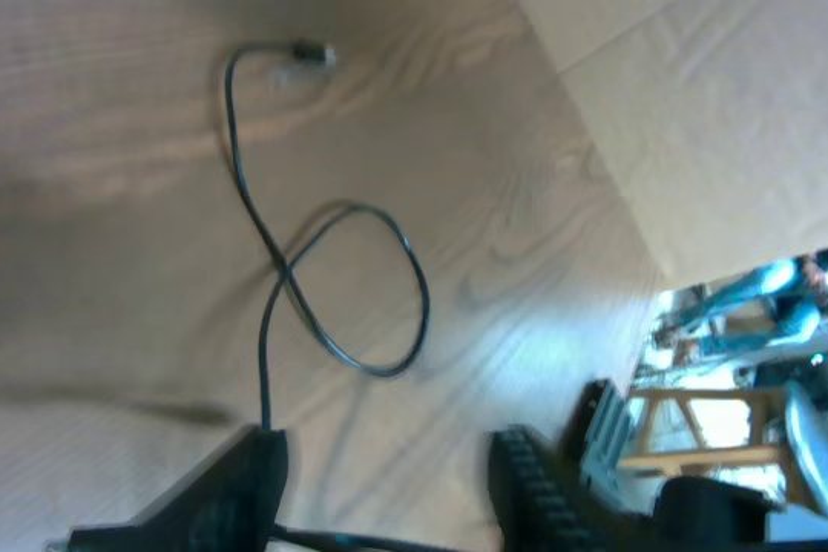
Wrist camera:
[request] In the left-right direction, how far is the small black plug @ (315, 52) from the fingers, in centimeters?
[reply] Should be 6.3 centimeters left.
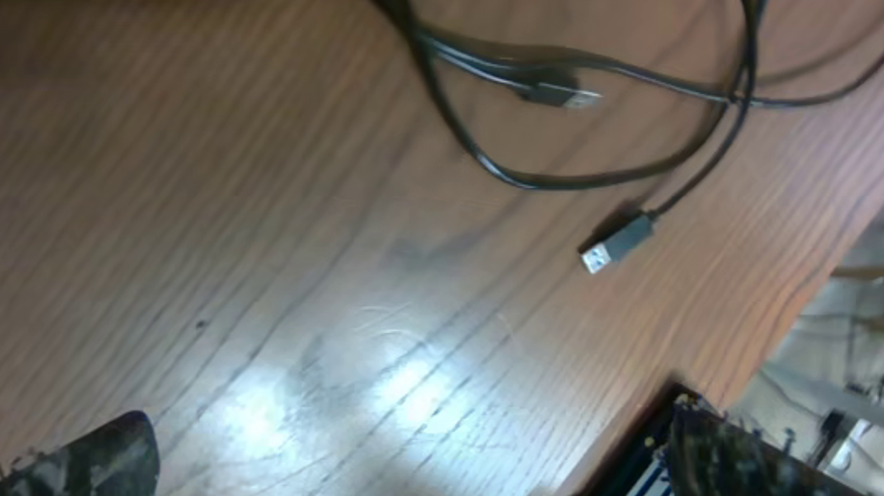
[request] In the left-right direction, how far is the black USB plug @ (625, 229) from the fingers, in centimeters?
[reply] Should be 11.5 centimeters right.
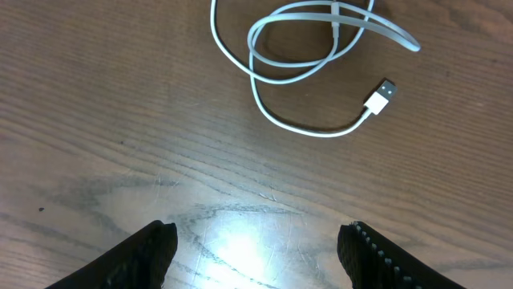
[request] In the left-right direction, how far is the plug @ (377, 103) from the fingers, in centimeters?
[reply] Should be 9.6 centimeters right.
